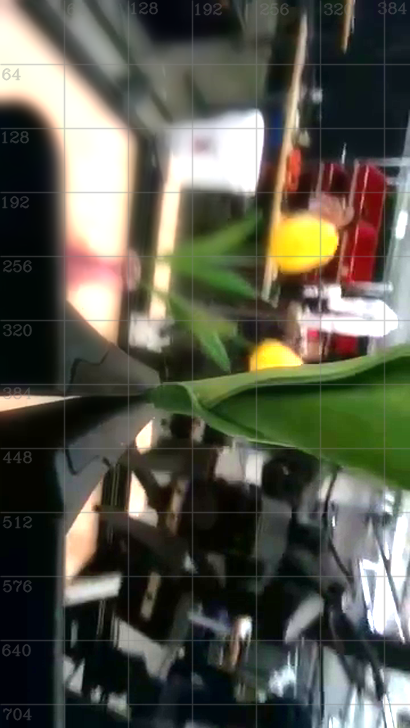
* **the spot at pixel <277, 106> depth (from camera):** 2.7 metres.
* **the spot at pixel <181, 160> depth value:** 2.4 metres.
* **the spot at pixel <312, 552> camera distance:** 0.3 metres.
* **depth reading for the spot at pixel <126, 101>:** 0.5 metres.
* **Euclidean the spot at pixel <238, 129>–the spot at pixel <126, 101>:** 2.0 metres.
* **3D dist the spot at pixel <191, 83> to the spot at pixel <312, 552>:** 3.2 metres.
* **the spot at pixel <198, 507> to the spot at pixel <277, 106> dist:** 3.2 metres.
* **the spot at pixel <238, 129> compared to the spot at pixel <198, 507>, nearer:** The spot at pixel <198, 507>.
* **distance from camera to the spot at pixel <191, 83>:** 2.6 metres.
